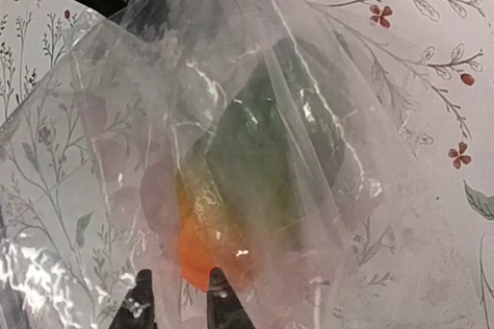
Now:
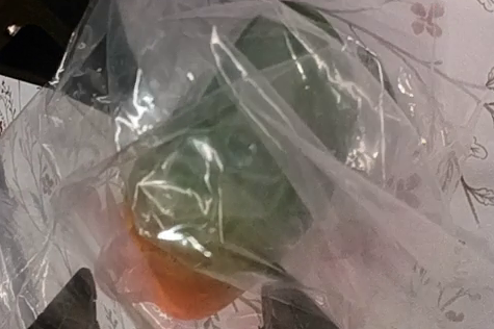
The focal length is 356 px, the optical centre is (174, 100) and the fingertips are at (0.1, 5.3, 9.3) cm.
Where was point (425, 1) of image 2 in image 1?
[380, 4]
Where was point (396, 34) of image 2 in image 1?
[358, 24]
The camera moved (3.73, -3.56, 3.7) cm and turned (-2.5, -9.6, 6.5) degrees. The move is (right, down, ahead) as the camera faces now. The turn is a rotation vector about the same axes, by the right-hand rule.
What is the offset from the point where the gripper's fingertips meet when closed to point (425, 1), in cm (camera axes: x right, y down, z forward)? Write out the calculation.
Match in image 1: (380, 4)
Lens distortion: too large to triangulate
Depth ≈ 10.4 cm
Right of the camera ≈ 9.2 cm
Down from the camera ≈ -3.6 cm
From the fingertips = (right, down, depth) − fingertips = (9.2, -3.6, 10.4) − (0.1, 5.3, 9.3) = (9.1, -8.9, 1.1) cm
Between the fingers? no
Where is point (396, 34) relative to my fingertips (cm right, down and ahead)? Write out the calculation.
Match in image 1: (358, 24)
Lens distortion: too large to triangulate
Depth ≈ 11.1 cm
Right of the camera ≈ 8.1 cm
Down from the camera ≈ -2.4 cm
From the fingertips = (right, down, depth) − fingertips = (8.1, -2.4, 11.1) − (0.1, 5.3, 9.3) = (8.0, -7.7, 1.8) cm
Between the fingers? no
